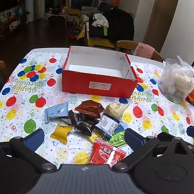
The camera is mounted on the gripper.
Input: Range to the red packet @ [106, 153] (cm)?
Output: From the viewpoint of this photo, the red packet @ [106, 153] is 31.8 cm away.
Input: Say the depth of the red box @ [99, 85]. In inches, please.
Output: The range from the camera to the red box @ [99, 85] is 18.2 in.
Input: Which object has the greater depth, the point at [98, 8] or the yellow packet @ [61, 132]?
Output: Comparing how far the point at [98, 8] and the yellow packet @ [61, 132] are from the camera, the farther is the point at [98, 8].
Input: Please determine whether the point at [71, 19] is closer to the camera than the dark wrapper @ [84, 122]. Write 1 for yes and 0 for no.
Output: 0
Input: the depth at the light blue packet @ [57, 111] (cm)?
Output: The z-distance from the camera to the light blue packet @ [57, 111] is 38.7 cm.
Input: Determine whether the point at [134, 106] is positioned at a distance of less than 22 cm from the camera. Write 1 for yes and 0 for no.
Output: 0
